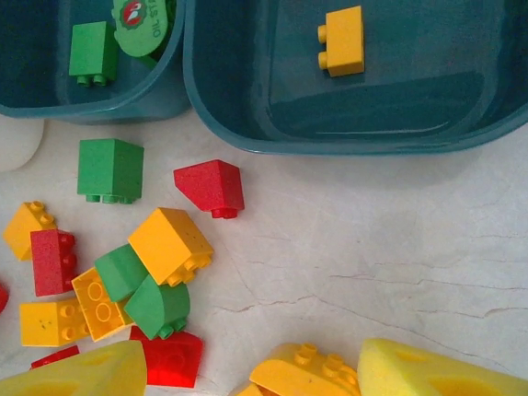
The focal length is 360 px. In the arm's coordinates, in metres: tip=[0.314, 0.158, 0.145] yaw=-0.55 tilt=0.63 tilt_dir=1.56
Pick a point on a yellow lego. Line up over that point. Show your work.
Yellow lego: at (342, 31)
Where the gripper would land: (327, 295)
Error right in the image ~ 0.015 m
Error up in the image ~ 0.148 m
Image right, in the arm's axes = (cos(yaw), sin(yaw)) = (cos(-0.55), sin(-0.55)) = (0.853, -0.523)
Image up, in the arm's axes = (-sin(yaw), cos(yaw)) = (0.523, 0.853)
Move = error right * image right + error up * image up = 0.015 * (0.853, -0.523) + 0.148 * (0.523, 0.853) = (0.090, 0.118) m
Target = tip + move = (0.314, 0.158) + (0.090, 0.118) = (0.404, 0.276) m
Distance to move = sqrt(0.090**2 + 0.118**2) = 0.148 m
Lined up before the move (within 0.02 m)? 0.148 >= 0.02, so no
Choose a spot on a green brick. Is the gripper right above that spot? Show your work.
Green brick: at (158, 308)
Where the gripper would land: (327, 295)
Error right in the image ~ -0.100 m
Error up in the image ~ -0.009 m
Image right, in the arm's axes = (cos(yaw), sin(yaw)) = (cos(-0.55), sin(-0.55)) = (0.853, -0.523)
Image up, in the arm's axes = (-sin(yaw), cos(yaw)) = (0.523, 0.853)
Move = error right * image right + error up * image up = -0.100 * (0.853, -0.523) + (-0.009) * (0.523, 0.853) = (-0.090, 0.045) m
Target = tip + move = (0.314, 0.158) + (-0.090, 0.045) = (0.224, 0.203) m
Distance to move = sqrt((-0.090)**2 + 0.045**2) = 0.101 m
Lined up (within 0.02 m)? 0.101 >= 0.02, so no
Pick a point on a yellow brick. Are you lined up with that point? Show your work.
Yellow brick: at (168, 243)
Where the gripper would land: (327, 295)
Error right in the image ~ -0.091 m
Error up in the image ~ 0.032 m
Image right, in the arm's axes = (cos(yaw), sin(yaw)) = (cos(-0.55), sin(-0.55)) = (0.853, -0.523)
Image up, in the arm's axes = (-sin(yaw), cos(yaw)) = (0.523, 0.853)
Move = error right * image right + error up * image up = -0.091 * (0.853, -0.523) + 0.032 * (0.523, 0.853) = (-0.061, 0.075) m
Target = tip + move = (0.314, 0.158) + (-0.061, 0.075) = (0.253, 0.233) m
Distance to move = sqrt((-0.061)**2 + 0.075**2) = 0.097 m
Lined up (within 0.02 m)? 0.097 >= 0.02, so no
